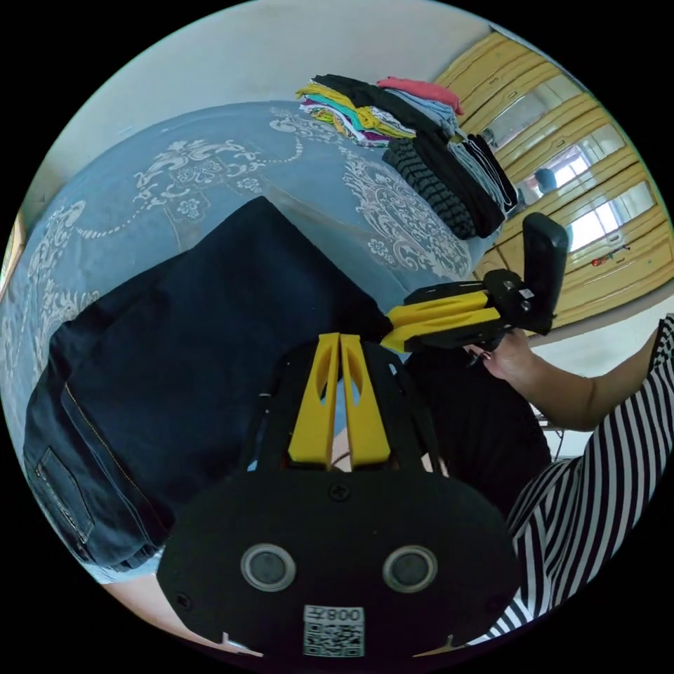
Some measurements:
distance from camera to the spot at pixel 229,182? 13.9 inches
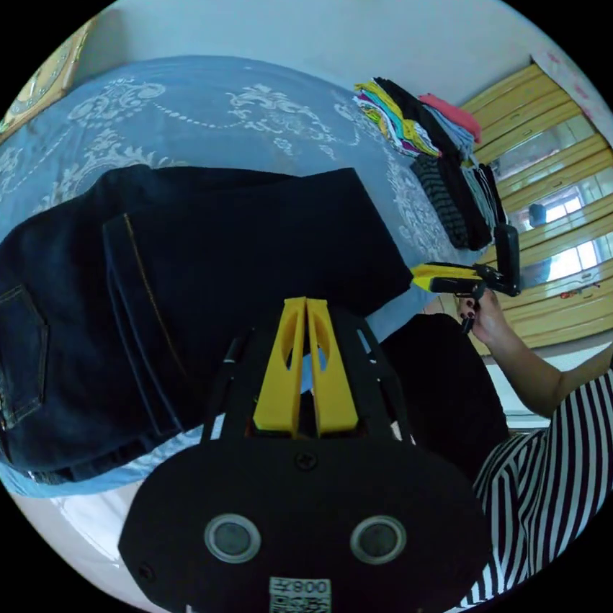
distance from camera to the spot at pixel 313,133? 21.2 inches
